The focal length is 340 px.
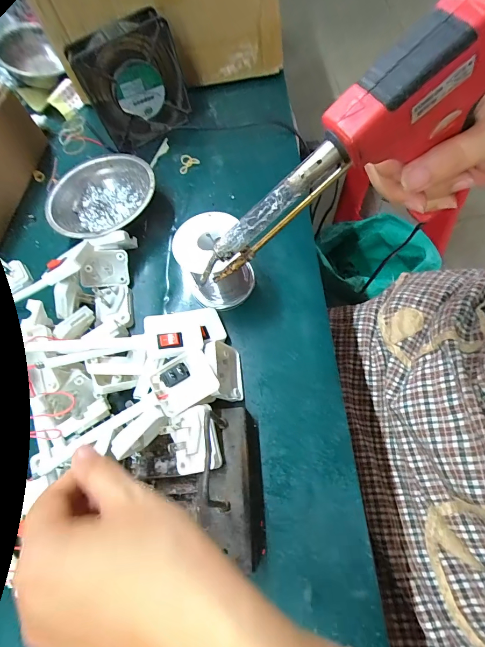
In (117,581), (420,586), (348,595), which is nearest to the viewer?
(117,581)

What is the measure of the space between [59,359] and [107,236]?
0.148 m

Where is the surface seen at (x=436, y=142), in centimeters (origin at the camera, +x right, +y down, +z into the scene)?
(11.1, -10.3, 19.4)

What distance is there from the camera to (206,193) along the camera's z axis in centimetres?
41.8

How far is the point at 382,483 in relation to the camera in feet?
1.167

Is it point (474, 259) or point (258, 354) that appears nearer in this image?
point (258, 354)

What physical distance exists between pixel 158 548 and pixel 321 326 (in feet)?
0.721

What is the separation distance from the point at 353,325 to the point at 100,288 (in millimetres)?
301

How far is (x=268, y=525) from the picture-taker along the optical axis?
0.833ft

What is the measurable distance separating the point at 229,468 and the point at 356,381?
21.0 centimetres

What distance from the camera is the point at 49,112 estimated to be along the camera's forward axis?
0.530m

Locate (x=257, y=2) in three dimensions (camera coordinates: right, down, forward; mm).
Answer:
(22, -450, 477)

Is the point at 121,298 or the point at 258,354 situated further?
the point at 121,298

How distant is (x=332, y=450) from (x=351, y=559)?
0.236ft

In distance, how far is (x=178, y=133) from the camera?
448 millimetres

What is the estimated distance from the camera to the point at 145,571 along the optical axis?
141mm

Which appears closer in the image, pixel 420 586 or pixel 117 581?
pixel 117 581

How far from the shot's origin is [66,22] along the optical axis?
17.82 inches

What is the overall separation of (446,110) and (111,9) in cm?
50.2

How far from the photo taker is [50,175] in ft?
1.606

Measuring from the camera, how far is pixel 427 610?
0.294 meters

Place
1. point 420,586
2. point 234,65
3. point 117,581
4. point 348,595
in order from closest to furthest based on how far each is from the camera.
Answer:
point 117,581 < point 348,595 < point 420,586 < point 234,65

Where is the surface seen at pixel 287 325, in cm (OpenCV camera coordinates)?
(4.3, 0.2, 32.4)
